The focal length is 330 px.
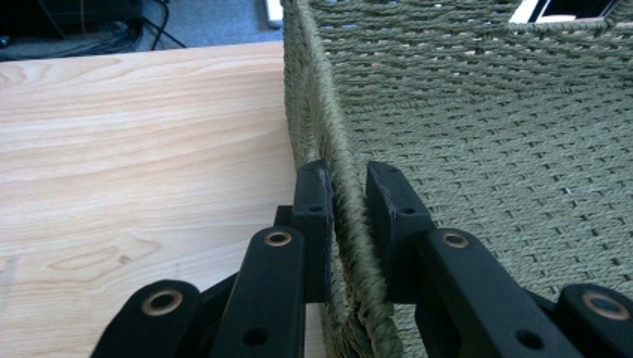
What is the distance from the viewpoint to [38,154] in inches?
9.06

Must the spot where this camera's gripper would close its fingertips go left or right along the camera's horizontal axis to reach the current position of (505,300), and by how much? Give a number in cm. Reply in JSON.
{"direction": "right", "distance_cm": 2.2}

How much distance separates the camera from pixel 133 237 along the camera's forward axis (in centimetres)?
19.8

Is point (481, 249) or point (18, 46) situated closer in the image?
point (481, 249)

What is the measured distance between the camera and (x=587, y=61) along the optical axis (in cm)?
24.7

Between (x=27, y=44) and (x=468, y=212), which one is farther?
(x=27, y=44)

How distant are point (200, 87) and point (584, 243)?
11.54 inches

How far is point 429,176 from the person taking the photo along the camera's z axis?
0.700 ft

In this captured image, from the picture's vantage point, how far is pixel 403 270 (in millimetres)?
76

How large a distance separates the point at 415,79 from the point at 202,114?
0.166m

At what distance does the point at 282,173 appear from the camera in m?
0.228

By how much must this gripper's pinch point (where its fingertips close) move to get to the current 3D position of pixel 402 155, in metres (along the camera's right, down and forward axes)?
(0.049, -0.024, 0.110)

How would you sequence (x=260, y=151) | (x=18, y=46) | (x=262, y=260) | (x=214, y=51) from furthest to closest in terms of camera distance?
(x=18, y=46) > (x=214, y=51) > (x=260, y=151) > (x=262, y=260)

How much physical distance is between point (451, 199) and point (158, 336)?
18.9cm

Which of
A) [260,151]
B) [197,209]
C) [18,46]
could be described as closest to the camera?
[197,209]

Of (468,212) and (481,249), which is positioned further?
(468,212)

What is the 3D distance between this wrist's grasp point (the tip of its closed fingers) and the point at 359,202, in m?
0.023

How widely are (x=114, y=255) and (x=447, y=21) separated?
25.0 centimetres

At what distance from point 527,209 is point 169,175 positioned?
235 millimetres

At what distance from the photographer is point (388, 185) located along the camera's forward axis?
0.284ft

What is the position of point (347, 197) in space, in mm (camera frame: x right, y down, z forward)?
(9, 5, 91)

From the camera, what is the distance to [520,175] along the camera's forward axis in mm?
214

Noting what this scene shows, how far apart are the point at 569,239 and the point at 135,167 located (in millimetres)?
282

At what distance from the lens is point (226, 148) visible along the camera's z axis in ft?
0.785

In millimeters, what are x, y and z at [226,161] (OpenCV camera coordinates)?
(-65, -13, 232)

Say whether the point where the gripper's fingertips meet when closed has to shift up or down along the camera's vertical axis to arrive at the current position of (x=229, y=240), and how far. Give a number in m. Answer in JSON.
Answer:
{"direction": "down", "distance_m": 0.030}

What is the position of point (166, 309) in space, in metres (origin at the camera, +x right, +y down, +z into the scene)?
(-0.026, 0.023, 0.056)
